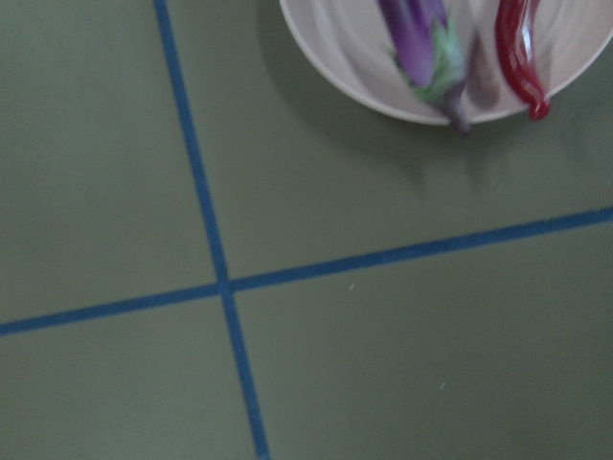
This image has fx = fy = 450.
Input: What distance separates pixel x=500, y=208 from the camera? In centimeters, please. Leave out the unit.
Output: 31.3
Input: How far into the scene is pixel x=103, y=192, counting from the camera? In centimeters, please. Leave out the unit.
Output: 34.4
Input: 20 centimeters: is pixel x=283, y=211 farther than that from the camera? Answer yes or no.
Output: Yes.
